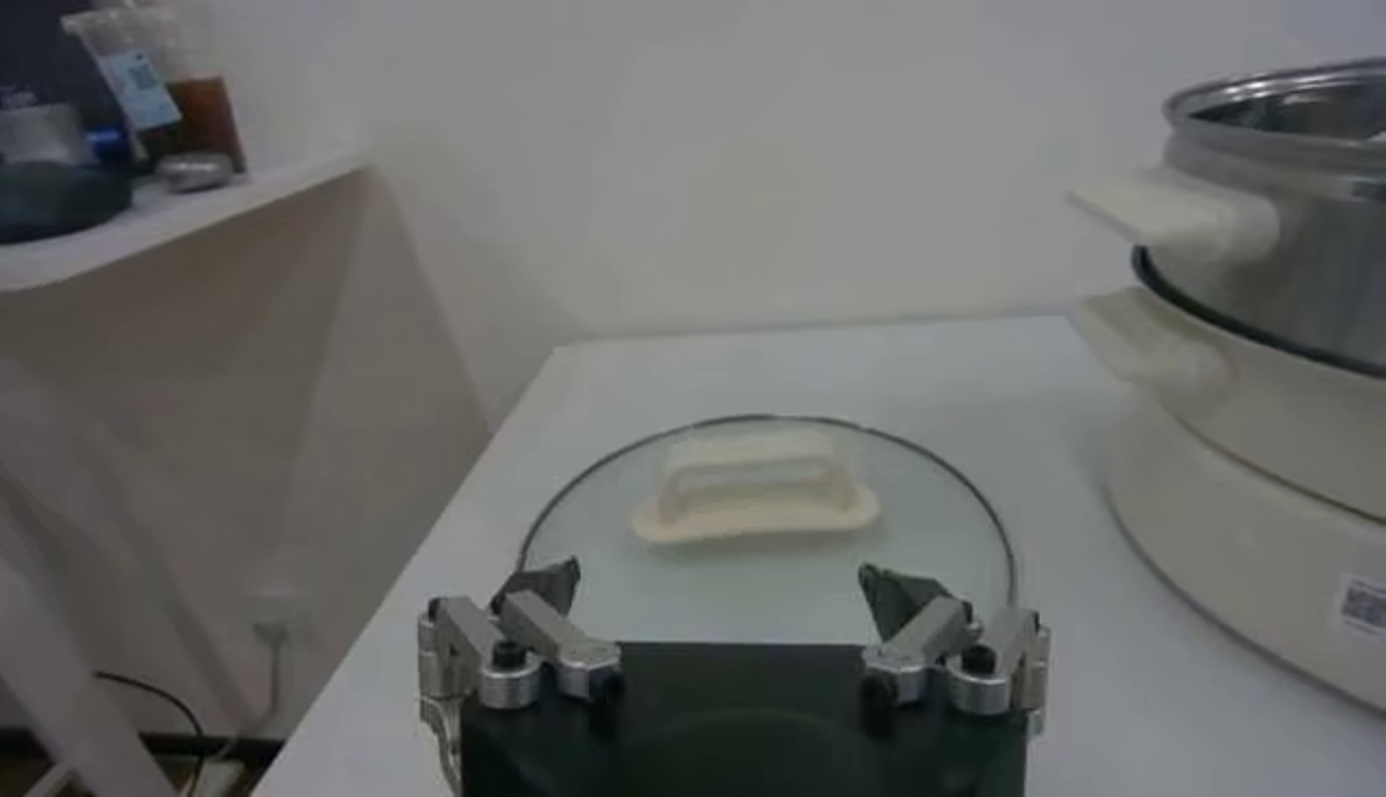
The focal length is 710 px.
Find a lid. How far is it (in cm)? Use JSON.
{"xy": [759, 588], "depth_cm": 39.8}
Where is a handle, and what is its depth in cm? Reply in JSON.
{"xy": [1205, 221], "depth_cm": 26.3}
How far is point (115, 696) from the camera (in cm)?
109.1
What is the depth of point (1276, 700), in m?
0.30
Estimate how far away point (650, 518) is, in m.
0.41
